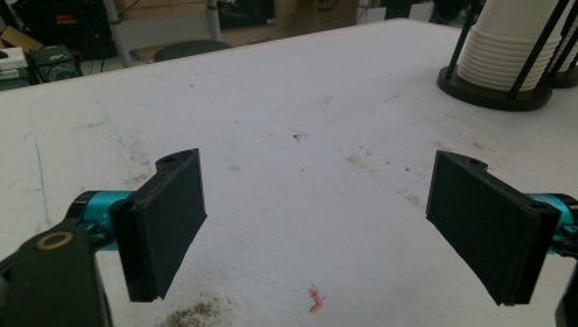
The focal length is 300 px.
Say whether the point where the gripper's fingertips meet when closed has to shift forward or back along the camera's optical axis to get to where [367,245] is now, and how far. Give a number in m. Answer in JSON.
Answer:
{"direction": "forward", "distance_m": 0.044}

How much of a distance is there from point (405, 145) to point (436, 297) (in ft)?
0.424

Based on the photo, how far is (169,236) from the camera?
7.9 centimetres

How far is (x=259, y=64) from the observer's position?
0.386m

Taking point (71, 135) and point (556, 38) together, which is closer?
point (71, 135)

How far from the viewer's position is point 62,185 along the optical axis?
192 millimetres

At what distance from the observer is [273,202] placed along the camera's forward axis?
18.3 centimetres

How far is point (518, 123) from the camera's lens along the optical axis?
0.881ft

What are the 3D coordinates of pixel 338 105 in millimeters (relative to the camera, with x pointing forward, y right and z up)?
(291, 49, 57)

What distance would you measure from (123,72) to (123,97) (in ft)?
0.243

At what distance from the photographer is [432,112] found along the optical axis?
0.928 ft

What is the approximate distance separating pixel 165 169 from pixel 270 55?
1.203 feet

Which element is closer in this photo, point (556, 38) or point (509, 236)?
point (509, 236)

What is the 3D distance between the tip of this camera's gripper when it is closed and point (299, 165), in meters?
0.099

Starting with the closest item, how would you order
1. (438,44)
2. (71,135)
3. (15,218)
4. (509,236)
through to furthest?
(509,236), (15,218), (71,135), (438,44)

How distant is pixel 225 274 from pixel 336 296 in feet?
0.174

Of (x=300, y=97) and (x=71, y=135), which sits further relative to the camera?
(x=300, y=97)

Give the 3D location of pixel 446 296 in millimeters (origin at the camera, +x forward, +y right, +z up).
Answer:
(135, 72, -61)

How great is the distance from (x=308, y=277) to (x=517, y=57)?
289mm

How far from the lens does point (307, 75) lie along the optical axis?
1.167 ft

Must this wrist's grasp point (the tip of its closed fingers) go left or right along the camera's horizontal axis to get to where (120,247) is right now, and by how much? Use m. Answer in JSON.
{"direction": "left", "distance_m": 0.048}

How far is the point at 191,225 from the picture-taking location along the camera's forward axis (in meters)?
0.093

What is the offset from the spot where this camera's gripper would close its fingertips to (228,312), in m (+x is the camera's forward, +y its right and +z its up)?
(0.014, -0.036, -0.057)

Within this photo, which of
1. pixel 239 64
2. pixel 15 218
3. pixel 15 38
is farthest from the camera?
pixel 15 38

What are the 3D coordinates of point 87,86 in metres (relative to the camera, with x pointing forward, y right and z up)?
(0.323, -0.222, 0.085)

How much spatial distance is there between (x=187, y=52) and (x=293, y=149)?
1.061 m

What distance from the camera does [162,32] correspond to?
5.551ft
